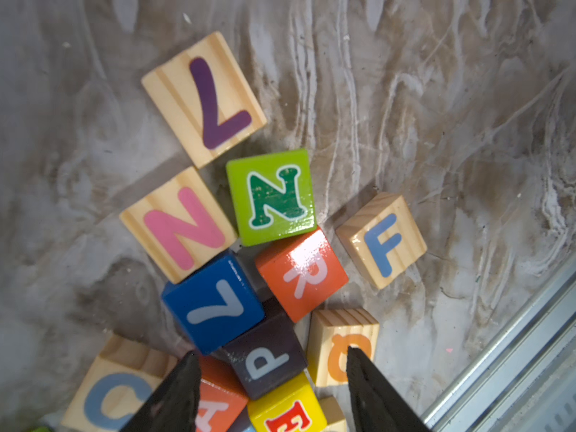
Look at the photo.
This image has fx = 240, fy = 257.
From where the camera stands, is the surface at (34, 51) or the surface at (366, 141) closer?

The surface at (34, 51).

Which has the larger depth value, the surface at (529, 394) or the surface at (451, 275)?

The surface at (529, 394).

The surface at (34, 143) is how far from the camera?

Approximately 3.1 inches.

